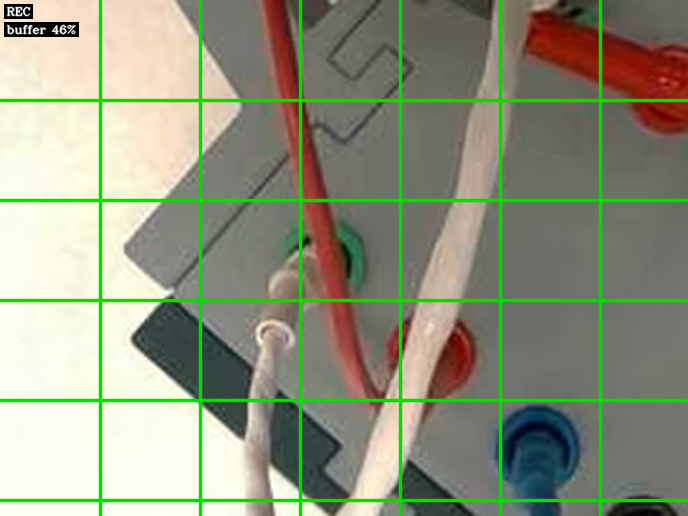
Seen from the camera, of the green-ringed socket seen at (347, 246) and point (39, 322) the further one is point (39, 322).
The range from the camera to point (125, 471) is 284 mm.
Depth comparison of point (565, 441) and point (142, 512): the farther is point (142, 512).
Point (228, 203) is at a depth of 179 mm.
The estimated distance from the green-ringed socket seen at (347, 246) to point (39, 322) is 132 mm.
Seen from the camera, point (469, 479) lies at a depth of 178 mm.
